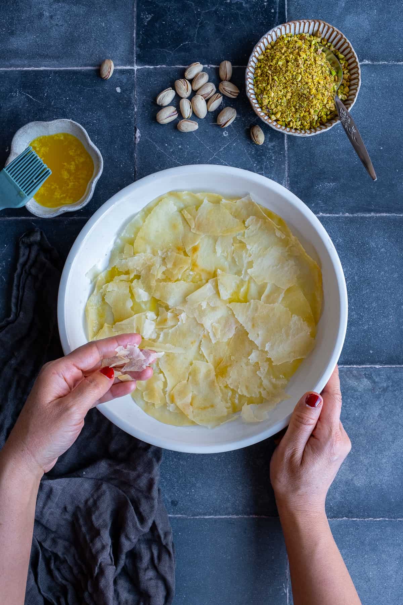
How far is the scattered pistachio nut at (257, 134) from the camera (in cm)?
73.1
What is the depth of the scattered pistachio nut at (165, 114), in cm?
73.2
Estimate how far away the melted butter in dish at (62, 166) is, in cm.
72.6
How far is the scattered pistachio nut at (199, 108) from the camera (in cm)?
73.2
